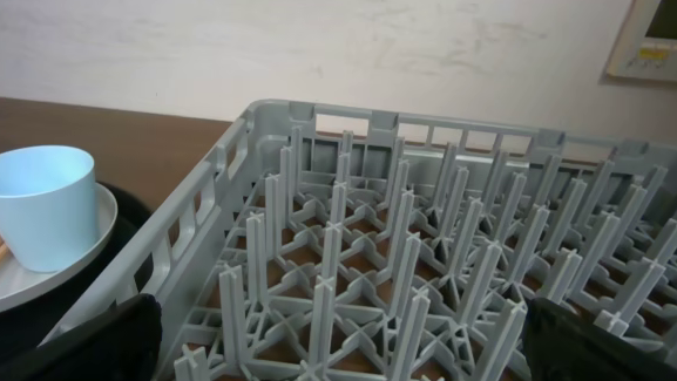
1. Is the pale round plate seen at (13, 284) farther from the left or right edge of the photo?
Right.
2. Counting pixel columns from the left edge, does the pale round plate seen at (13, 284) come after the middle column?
No.
